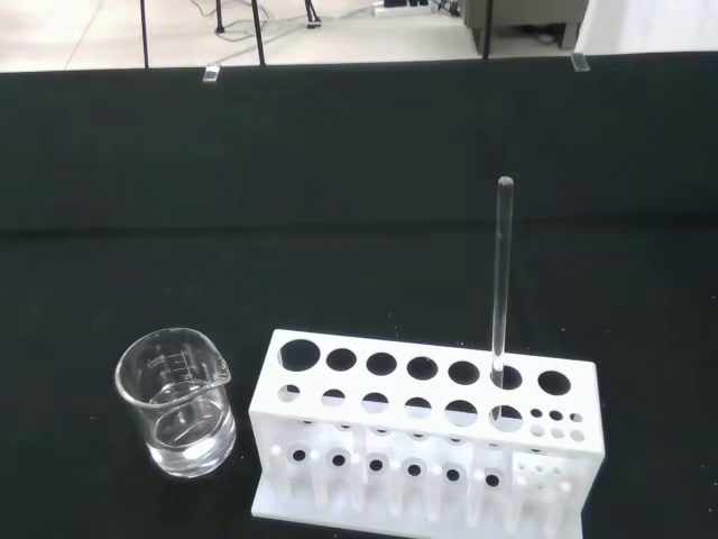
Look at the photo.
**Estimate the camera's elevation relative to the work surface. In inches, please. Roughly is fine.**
19

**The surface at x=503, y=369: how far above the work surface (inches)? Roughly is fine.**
3

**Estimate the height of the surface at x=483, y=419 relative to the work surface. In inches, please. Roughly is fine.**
4

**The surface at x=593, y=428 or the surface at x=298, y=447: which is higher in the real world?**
surface at x=593, y=428

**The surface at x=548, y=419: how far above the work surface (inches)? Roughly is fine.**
4

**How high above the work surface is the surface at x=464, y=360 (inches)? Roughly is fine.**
4

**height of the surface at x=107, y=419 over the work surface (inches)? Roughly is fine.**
0

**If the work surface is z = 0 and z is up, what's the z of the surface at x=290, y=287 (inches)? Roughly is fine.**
0

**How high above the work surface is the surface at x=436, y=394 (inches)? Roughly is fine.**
4

